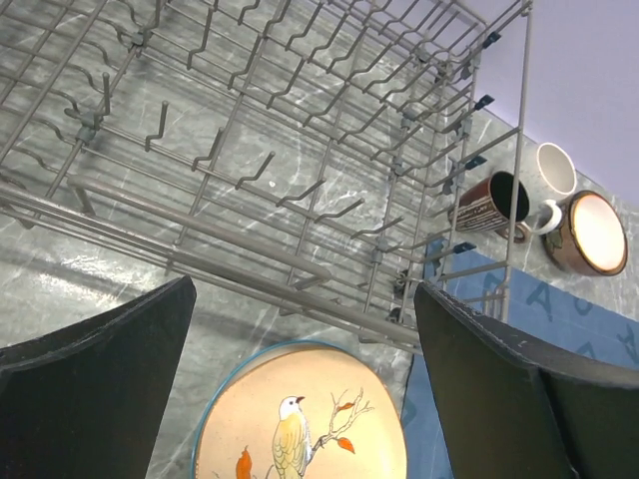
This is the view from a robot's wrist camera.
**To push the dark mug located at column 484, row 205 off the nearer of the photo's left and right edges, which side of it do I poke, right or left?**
left

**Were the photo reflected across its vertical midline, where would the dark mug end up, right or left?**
left

